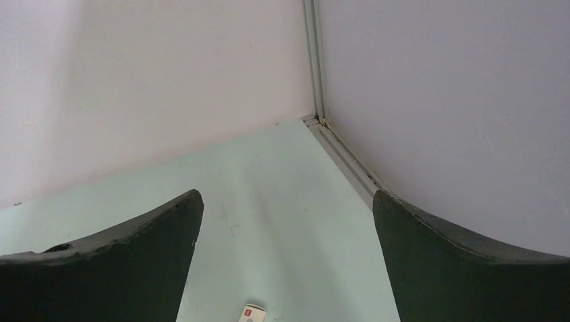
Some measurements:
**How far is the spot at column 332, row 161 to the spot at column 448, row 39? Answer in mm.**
339 millimeters.

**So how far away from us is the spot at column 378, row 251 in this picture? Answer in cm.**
44.5 centimeters.

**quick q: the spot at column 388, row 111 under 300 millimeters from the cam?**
No.

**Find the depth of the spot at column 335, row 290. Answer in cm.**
40.9 centimeters.

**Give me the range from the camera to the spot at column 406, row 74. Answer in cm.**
42.5 centimeters.

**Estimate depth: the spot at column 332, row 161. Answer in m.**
0.628 meters.

